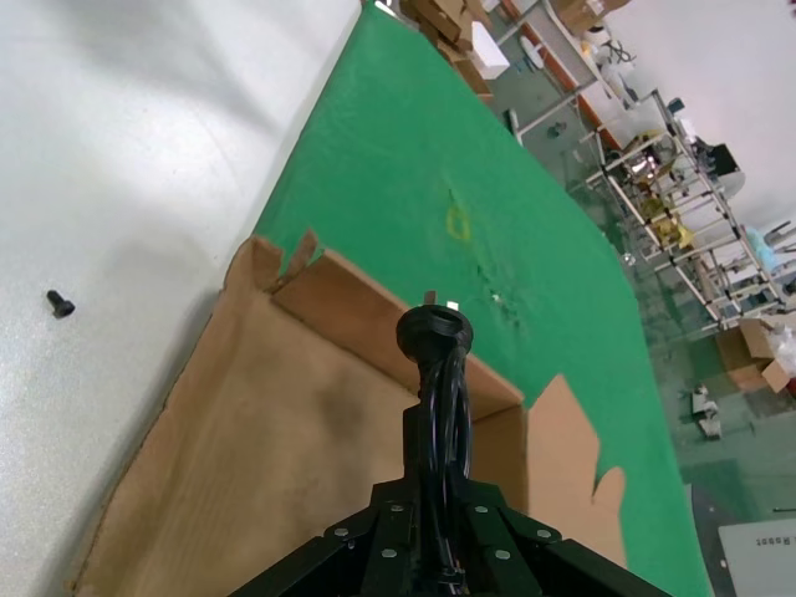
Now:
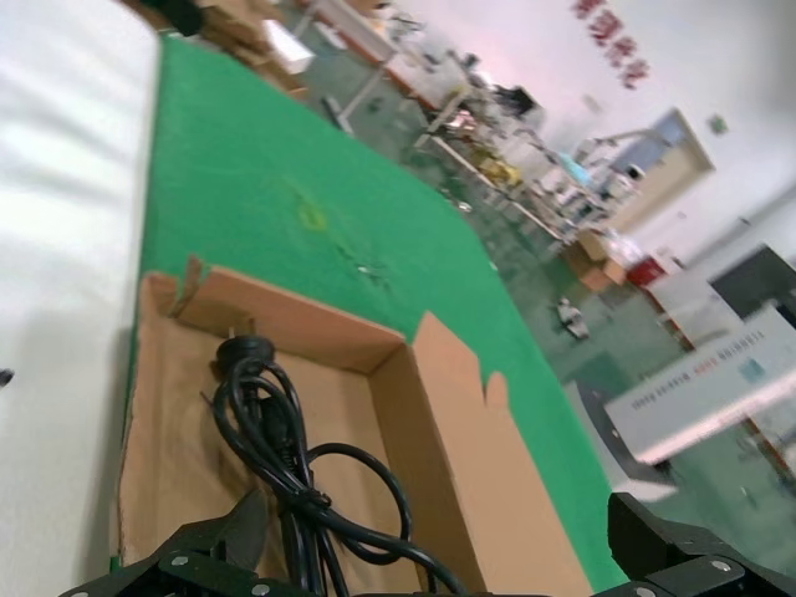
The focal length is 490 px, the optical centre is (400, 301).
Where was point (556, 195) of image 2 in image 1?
[729, 273]
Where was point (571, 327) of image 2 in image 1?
[702, 421]
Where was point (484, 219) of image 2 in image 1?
[637, 275]
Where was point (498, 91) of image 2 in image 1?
[695, 144]
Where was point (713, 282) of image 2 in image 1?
out of view
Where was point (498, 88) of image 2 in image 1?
[696, 141]
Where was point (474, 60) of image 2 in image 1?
[679, 106]
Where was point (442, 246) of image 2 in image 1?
[592, 296]
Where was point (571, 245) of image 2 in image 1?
[728, 331]
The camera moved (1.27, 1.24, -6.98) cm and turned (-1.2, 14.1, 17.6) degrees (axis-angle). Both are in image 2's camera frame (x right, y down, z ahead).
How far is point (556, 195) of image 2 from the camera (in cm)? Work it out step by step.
In image 1: (729, 273)
Lens distortion: small
Without the rotation = (729, 273) rotated by (1.2, -14.1, -17.6) degrees = (557, 196)
Shift in x = 557 - 556 = 1 px, too small to triangulate
Estimated depth ≈ 564.8 cm
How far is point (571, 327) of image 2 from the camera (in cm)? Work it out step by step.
In image 1: (702, 421)
Lens distortion: small
Without the rotation = (702, 421) rotated by (1.2, -14.1, -17.6) degrees = (573, 329)
Shift in x = 573 - 571 = 2 px, too small to triangulate
Estimated depth ≈ 389.8 cm
